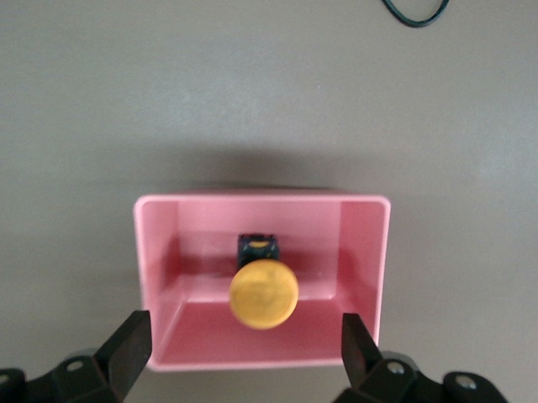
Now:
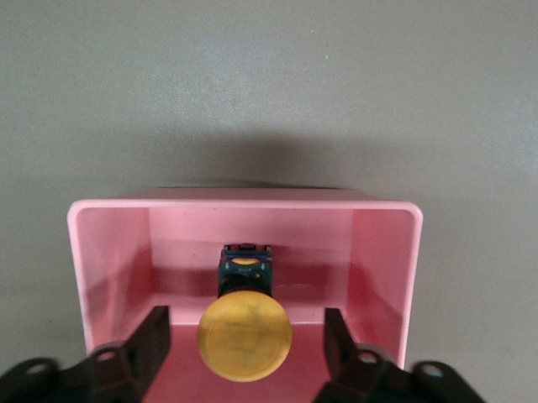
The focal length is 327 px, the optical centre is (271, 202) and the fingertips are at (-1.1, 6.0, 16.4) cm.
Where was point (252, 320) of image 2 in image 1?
[269, 281]
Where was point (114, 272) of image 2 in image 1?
[159, 254]
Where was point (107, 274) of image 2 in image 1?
[156, 255]
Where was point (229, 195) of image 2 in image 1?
[244, 192]
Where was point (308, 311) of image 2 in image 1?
[305, 288]
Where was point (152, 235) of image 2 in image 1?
[180, 227]
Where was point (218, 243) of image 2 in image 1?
[232, 233]
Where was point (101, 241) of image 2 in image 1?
[153, 228]
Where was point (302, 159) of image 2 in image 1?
[300, 165]
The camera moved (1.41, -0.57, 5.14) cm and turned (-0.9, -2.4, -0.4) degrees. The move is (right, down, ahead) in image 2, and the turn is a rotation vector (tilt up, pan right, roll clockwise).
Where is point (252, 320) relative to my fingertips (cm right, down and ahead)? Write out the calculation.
Same point in image 1: (269, 281)
Lens distortion: small
Without the rotation = (269, 281) rotated by (0.9, 2.4, 0.4) degrees = (282, 276)
Disparity in y = 276 - 320 = -44 px
Pixels from centre = 276 - 202 = 74 px
Depth = (focal length * move down - pixels from centre * move ahead) / disparity = (327 * (-0.57) - 74 * 5.14) / (-44) = (-186.39 - 380.36) / (-44) = -566.75 / (-44) = 12.9 cm
Right of the camera = (x - centre x) * depth / focal length = (252 - 271) * 12.9 / 327 = -0.7 cm
Down from the camera = (y - centre y) * depth / focal length = (320 - 202) * 12.9 / 327 = 4.7 cm
From the fingertips = (right, down, depth) - fingertips = (-0.7, 4.7, 12.9) - (-1.1, 6.0, 16.4) = (0.4, -1.3, -3.5) cm
Is that point where the fingertips would close? maybe
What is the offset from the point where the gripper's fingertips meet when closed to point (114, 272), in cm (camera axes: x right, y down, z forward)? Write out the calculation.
Same point in image 1: (159, 254)
Lens distortion: small
Without the rotation = (159, 254) rotated by (0.9, 2.4, 0.4) degrees = (174, 247)
Disparity in x = 174 - 114 = 60 px
Pixels from centre = 174 - 271 = -97 px
Depth = (focal length * move right - pixels from centre * move ahead) / disparity = (327 * 1.41 - (-97) * 5.14) / 60 = (461.07 - (-498.58)) / 60 = 959.65 / 60 = 16.0 cm
Right of the camera = (x - centre x) * depth / focal length = (114 - 271) * 16.0 / 327 = -7.7 cm
Down from the camera = (y - centre y) * depth / focal length = (272 - 202) * 16.0 / 327 = 3.4 cm
From the fingertips = (right, down, depth) - fingertips = (-7.7, 3.4, 16.0) - (-1.1, 6.0, 16.4) = (-6.6, -2.6, -0.4) cm
Is that point where the fingertips would close? no
